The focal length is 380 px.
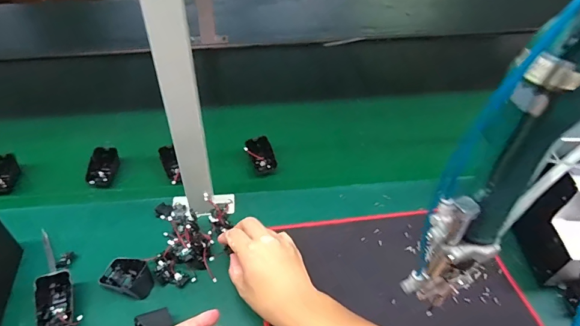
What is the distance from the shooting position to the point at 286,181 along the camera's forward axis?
0.671 metres

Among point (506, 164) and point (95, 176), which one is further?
point (95, 176)

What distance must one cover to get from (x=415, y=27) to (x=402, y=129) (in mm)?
563

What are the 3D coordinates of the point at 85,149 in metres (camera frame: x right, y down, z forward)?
(-0.382, -0.026, 0.673)

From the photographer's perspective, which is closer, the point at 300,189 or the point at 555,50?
the point at 555,50

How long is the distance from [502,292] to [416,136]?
274mm

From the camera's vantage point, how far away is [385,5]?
114.9cm

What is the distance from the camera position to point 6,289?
486 millimetres

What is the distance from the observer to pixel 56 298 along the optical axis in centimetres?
47.4

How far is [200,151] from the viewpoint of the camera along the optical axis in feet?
1.633

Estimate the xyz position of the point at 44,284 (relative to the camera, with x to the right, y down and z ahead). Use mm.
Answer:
(-320, 158, 470)

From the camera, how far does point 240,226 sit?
19.09 inches

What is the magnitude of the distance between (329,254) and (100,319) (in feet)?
1.055

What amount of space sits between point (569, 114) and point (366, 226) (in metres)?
0.373

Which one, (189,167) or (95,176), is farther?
(95,176)

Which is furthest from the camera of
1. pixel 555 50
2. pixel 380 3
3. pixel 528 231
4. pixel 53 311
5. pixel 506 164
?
pixel 380 3

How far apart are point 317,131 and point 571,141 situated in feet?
1.181

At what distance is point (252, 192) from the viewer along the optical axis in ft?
2.149

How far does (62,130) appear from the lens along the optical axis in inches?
27.14

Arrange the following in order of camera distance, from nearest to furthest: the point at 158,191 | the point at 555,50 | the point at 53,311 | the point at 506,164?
the point at 555,50 < the point at 506,164 < the point at 53,311 < the point at 158,191

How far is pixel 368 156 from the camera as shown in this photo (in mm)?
677

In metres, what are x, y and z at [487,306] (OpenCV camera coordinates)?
(0.255, 0.186, 0.515)

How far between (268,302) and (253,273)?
0.036 m
